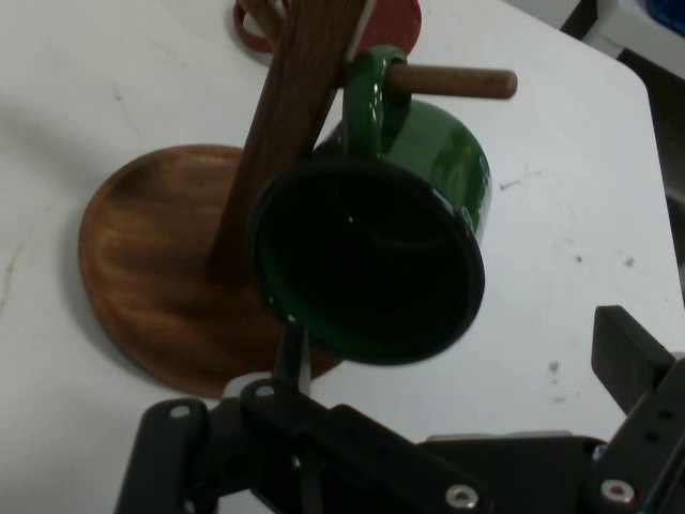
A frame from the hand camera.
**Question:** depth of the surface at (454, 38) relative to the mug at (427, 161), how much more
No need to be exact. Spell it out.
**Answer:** Thirty-nine centimetres

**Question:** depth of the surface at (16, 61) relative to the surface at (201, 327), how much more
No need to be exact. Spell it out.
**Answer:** Eight centimetres

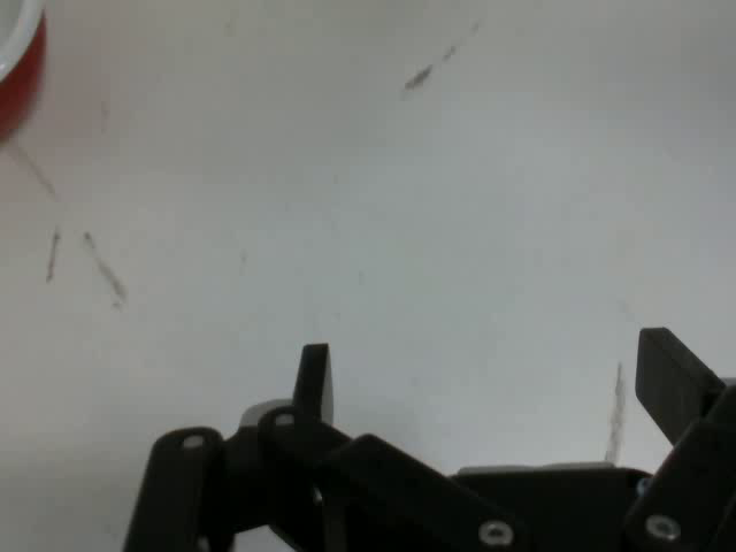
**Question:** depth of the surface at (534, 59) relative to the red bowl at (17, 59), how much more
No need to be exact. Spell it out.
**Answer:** Six centimetres

